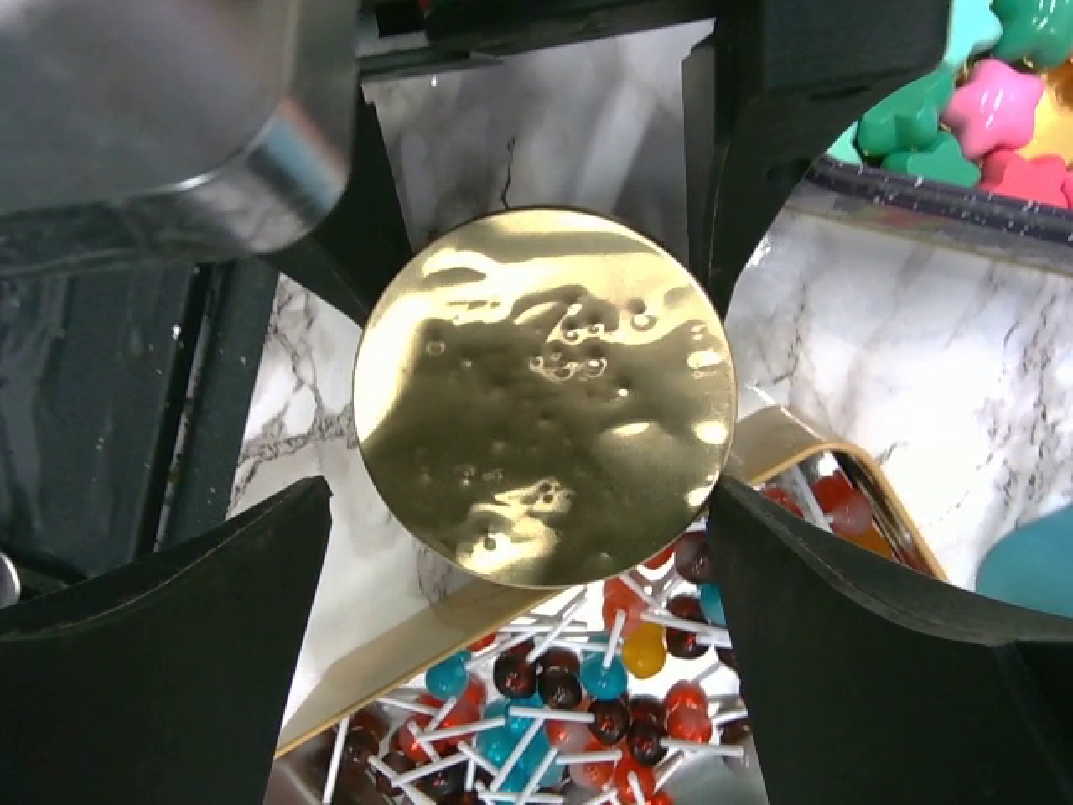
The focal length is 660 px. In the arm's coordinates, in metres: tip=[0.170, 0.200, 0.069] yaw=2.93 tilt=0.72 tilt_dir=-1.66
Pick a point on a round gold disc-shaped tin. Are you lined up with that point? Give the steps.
Round gold disc-shaped tin: at (545, 389)
Spot straight below the gripper: (514, 493)
Error right in the image ≈ 0.008 m
Error up in the image ≈ 0.024 m
Image right, in the arm's axes = (cos(yaw), sin(yaw)) = (cos(2.93), sin(2.93)) = (-0.978, 0.210)
Image up, in the arm's axes = (-sin(yaw), cos(yaw)) = (-0.210, -0.978)
Move = error right · image right + error up · image up = 0.008 · (-0.978, 0.210) + 0.024 · (-0.210, -0.978) = (-0.013, -0.022) m
Target = tip + move = (0.170, 0.200) + (-0.013, -0.022) = (0.157, 0.178) m
Length of the move = √((-0.013)² + (-0.022)²) = 0.026 m
Lined up (within 0.02 m)? 0.026 ≥ 0.02, so no
